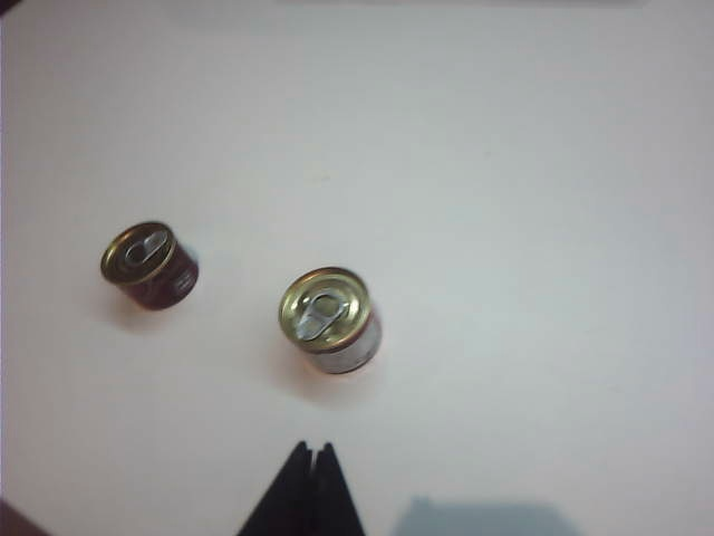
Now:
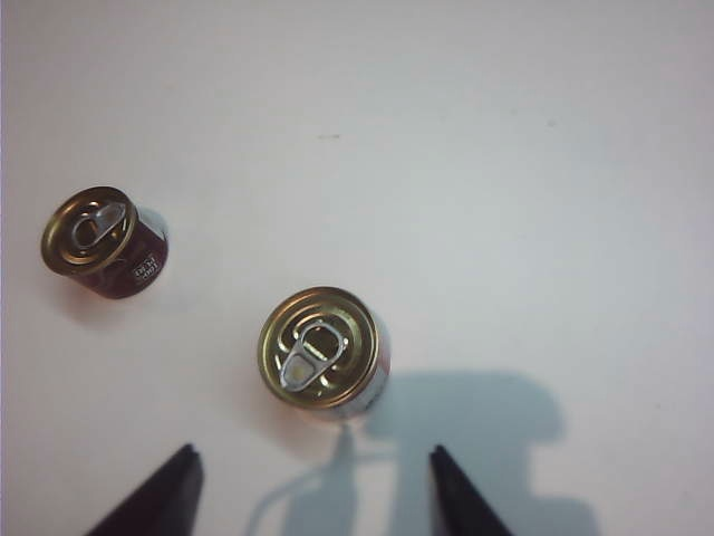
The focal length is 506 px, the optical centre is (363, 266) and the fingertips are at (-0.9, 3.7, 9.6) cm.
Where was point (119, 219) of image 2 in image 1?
[163, 242]
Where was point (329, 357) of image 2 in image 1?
[333, 315]
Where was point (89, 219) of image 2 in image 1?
[139, 245]
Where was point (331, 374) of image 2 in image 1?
[335, 326]
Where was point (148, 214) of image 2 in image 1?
[183, 244]
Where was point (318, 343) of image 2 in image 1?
[324, 306]
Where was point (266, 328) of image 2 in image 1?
[284, 298]
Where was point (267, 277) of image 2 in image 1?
[282, 280]
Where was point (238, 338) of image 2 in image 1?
[260, 326]
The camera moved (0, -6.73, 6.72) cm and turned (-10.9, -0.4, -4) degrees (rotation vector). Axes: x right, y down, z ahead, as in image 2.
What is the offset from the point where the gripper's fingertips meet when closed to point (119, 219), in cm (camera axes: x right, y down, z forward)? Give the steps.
Same point in image 1: (163, 242)
Lens distortion: small
Corrected for the turn = (163, 242) rotated by (10.9, 0.4, 4) degrees = (167, 129)
Shift in y = 129 - 219 = -90 px
Pixels from centre = 129 - 266 = -137 px
Depth = (focal length × move down - pixels from centre × move ahead) / shift = (506 × (-6.73) - (-137) × 6.72) / (-90) = (-3405.38 - (-920.64)) / (-90) = -2484.74 / (-90) = 27.6 cm
Right of the camera ≈ -13.2 cm
Down from the camera ≈ -2.6 cm
Offset = (right, down, depth) - fingertips = (-13.2, -2.6, 27.6) - (-0.9, 3.7, 9.6) = (-12.3, -6.3, 18.0) cm
Between the fingers? no
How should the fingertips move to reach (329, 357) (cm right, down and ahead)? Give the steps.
Same point in image 1: (333, 315)
Lens distortion: small
Corrected for the turn = (333, 315) rotated by (10.9, 0.4, 4) degrees = (337, 216)
Shift in y = 216 - 357 = -141 px
Pixels from centre = 216 - 266 = -50 px
Depth = (focal length × move down - pixels from centre × move ahead) / shift = (506 × (-6.73) - (-50) × 6.72) / (-141) = (-3405.38 - (-336)) / (-141) = -3069.38 / (-141) = 21.8 cm
Right of the camera = (x - centre x) × depth / focal length = (329 - 363) × 21.8 / 506 = -1.5 cm
Down from the camera = (y - centre y) × depth / focal length = (357 - 266) × 21.8 / 506 = 3.9 cm
Offset = (right, down, depth) - fingertips = (-1.5, 3.9, 21.8) - (-0.9, 3.7, 9.6) = (-0.6, 0.2, 12.2) cm
Between the fingers? no
